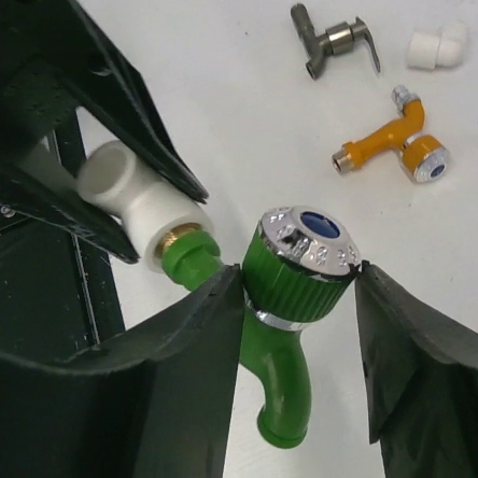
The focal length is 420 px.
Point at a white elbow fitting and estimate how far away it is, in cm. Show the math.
Location: (443, 47)
Endpoints: (408, 50), (467, 42)
Size in the image = √((467 − 408)² + (50 − 42)²) = 60 px
Actual size ≈ 6.0 cm
Distance from the camera = focal length × actual size / size in the image = 420 × 6.0 / 60 = 42.0 cm
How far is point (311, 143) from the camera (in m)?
0.430
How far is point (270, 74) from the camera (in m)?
0.472
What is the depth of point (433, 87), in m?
0.441
